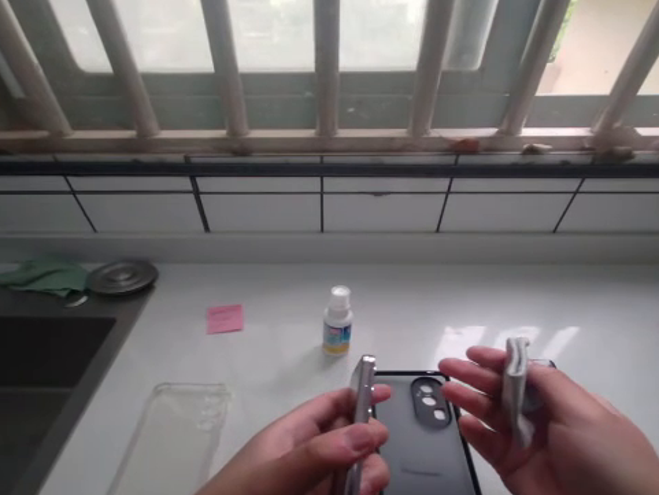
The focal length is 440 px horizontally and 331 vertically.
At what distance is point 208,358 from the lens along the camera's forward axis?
1.476 ft

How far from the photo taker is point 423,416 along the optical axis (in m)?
0.391

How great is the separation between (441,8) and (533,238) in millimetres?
362

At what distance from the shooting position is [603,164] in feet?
1.633

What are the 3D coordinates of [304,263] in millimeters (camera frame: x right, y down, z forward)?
(-35, 29, 588)

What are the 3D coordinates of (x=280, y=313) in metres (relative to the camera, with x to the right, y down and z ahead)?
(-0.058, 0.103, 0.512)

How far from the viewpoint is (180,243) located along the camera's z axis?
61.8 centimetres

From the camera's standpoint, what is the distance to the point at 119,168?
0.503 meters

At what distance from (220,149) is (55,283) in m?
0.303

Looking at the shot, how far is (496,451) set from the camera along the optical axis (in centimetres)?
27.8

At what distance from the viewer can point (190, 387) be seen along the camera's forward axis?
1.362ft

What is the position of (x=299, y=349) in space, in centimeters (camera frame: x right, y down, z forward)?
(-3.3, 14.5, 46.7)

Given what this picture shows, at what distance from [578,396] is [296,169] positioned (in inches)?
14.98

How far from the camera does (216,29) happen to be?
405 mm

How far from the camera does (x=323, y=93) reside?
0.454 m

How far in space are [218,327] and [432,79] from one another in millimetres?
417
